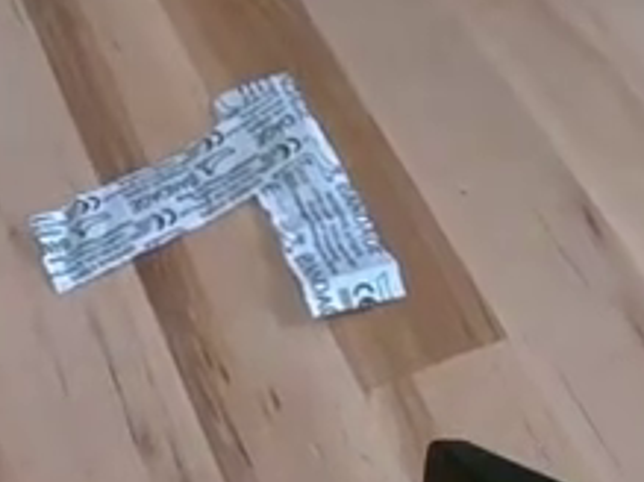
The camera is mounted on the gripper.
Input: How far away from the viewer does the spot at pixel (89, 330) sit?
[A] 18.8cm
[B] 38.7cm
[C] 13.1cm
[D] 26.9cm
Output: D
Input: Looking at this photo, what's the depth of the spot at pixel (330, 227)?
[A] 43.0cm
[B] 29.1cm
Output: B
Input: Answer this for the image: the spot at pixel (207, 89) closer to the camera than the spot at pixel (77, 480)?
[A] Yes
[B] No
Output: B
Input: How far back from the lens is the spot at pixel (266, 113)?
[A] 15.2cm
[B] 31.1cm
Output: B
Input: Quick one: depth of the spot at pixel (189, 198)?
[A] 15.1cm
[B] 29.4cm
[C] 7.8cm
[D] 57.0cm
Output: B
